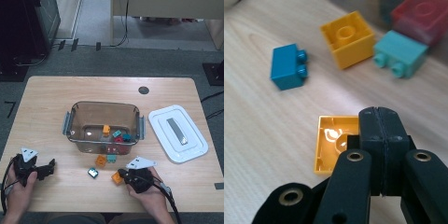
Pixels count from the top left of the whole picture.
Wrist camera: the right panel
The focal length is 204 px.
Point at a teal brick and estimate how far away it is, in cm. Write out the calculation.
Position in the image: (398, 51)
Endpoints: (374, 44), (420, 65)
Size in the image = √((420 - 374)² + (65 - 44)²) = 51 px
Actual size ≈ 3.4 cm
Distance from the camera = focal length · actual size / size in the image = 204 · 3.4 / 51 = 13.6 cm
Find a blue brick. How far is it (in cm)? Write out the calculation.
Position in the image: (286, 67)
Endpoints: (289, 45), (289, 88)
Size in the image = 88 - 45 = 43 px
Actual size ≈ 3.4 cm
Distance from the camera = focal length · actual size / size in the image = 204 · 3.4 / 43 = 16.1 cm
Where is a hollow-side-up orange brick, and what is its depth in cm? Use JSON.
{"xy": [327, 142], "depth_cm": 10.8}
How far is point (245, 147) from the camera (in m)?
0.139
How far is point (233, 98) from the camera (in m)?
0.162
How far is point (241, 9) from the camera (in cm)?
22.4
